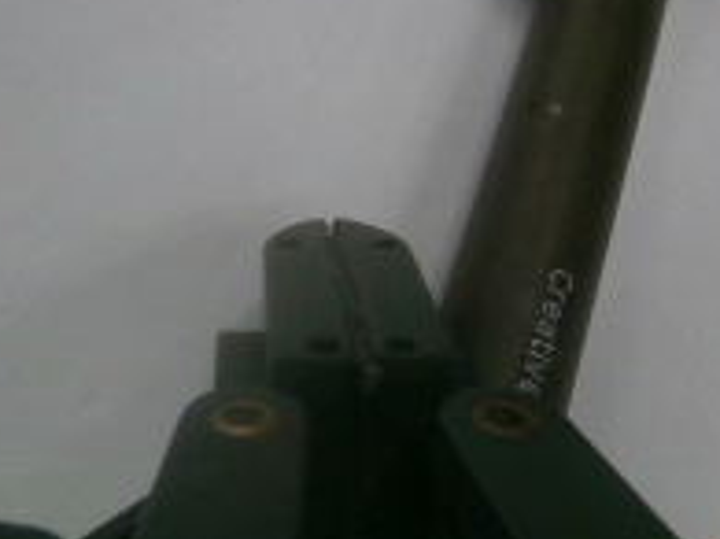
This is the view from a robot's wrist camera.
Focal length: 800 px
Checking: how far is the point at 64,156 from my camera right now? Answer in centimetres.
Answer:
11.3 centimetres from the camera.
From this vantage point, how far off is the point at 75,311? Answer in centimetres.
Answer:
I'd estimate 10.8 centimetres.
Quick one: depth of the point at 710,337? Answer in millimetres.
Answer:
133 millimetres, roughly.
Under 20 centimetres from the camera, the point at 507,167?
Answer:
Yes.
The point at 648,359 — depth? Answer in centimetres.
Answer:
Its depth is about 12.9 centimetres.
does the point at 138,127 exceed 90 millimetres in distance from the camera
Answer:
Yes.
